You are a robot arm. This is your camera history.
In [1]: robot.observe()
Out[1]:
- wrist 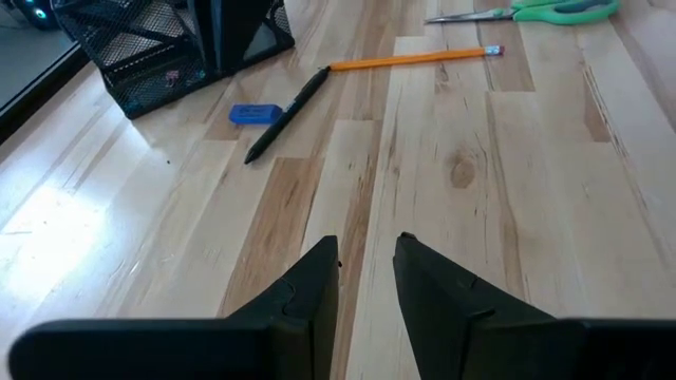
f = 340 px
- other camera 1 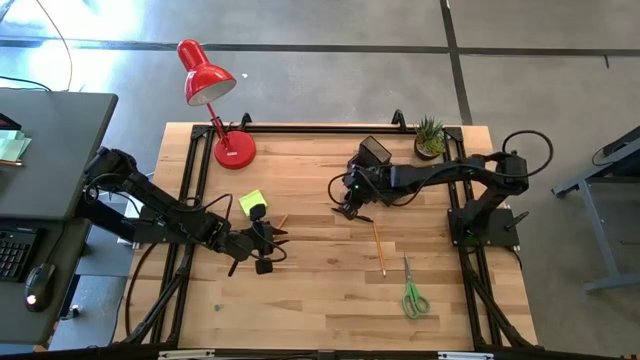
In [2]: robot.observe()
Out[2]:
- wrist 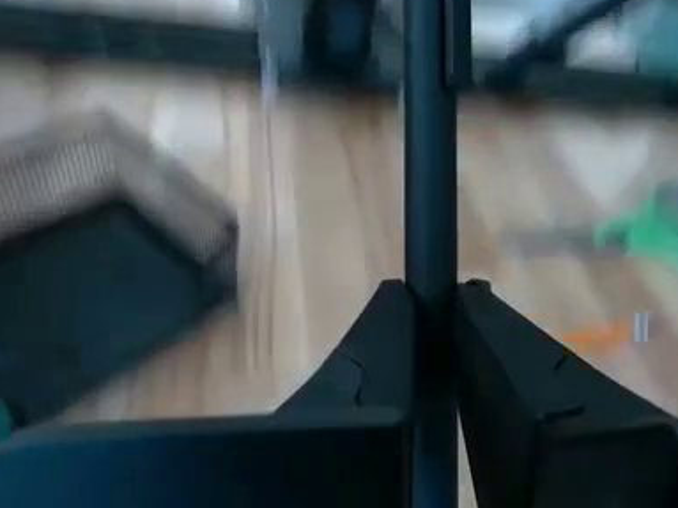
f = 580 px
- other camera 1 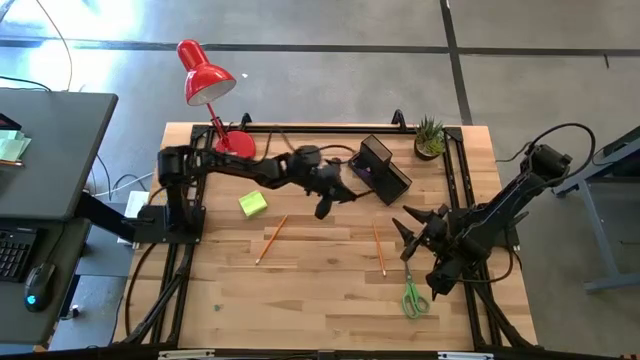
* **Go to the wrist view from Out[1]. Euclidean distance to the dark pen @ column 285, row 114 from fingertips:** 23.3 cm
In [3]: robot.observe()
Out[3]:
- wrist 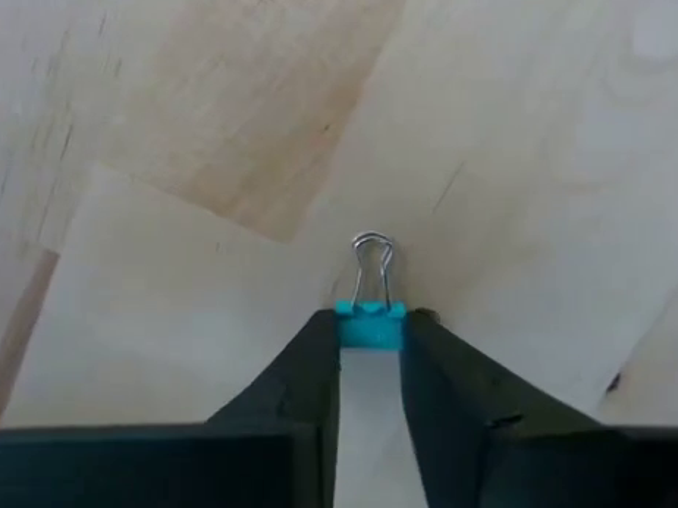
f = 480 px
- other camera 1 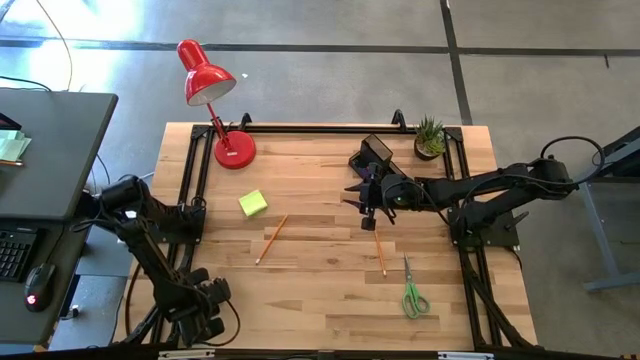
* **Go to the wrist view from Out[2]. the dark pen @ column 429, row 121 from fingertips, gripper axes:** left: 0.5 cm, up: 3.7 cm and back: 0.0 cm
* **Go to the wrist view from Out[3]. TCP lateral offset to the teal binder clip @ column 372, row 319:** left: 0.3 cm
